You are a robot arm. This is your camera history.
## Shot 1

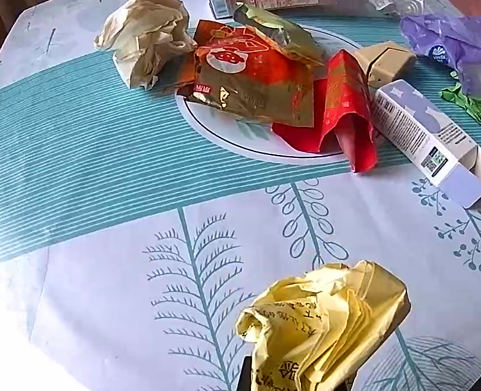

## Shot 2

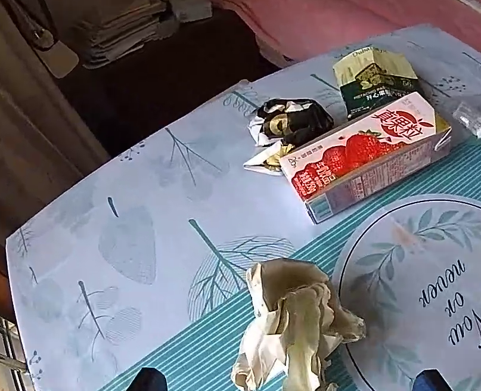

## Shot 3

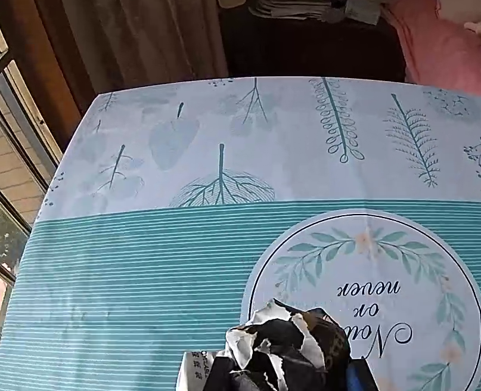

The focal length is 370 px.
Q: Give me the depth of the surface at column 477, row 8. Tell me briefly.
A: 88.1 cm from the camera.
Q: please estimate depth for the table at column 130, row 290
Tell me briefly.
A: I'd estimate 29.1 cm.
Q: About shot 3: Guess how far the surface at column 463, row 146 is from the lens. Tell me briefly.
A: About 37.1 cm.
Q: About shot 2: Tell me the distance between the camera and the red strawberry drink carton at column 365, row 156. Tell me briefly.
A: The depth is 26.7 cm.
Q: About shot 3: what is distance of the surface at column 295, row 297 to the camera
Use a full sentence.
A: The camera is 27.0 cm from the surface at column 295, row 297.
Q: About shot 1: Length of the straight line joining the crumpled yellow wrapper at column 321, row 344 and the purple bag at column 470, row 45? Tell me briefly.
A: About 32.8 cm.
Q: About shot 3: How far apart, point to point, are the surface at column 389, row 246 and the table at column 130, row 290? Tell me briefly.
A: Best guess: 22.1 cm.
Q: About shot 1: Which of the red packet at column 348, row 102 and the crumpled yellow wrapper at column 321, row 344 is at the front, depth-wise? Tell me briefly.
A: I'd say the crumpled yellow wrapper.
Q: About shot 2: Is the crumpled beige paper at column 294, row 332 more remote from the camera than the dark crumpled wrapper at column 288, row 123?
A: No.
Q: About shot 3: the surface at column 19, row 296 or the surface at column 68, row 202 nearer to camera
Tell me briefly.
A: The surface at column 19, row 296 is nearer.
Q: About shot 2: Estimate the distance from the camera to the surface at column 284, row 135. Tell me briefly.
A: It's about 30.7 cm away.
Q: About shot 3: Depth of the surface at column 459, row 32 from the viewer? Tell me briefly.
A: I'd estimate 89.4 cm.
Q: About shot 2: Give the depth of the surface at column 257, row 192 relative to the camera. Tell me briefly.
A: I'd say 32.7 cm.
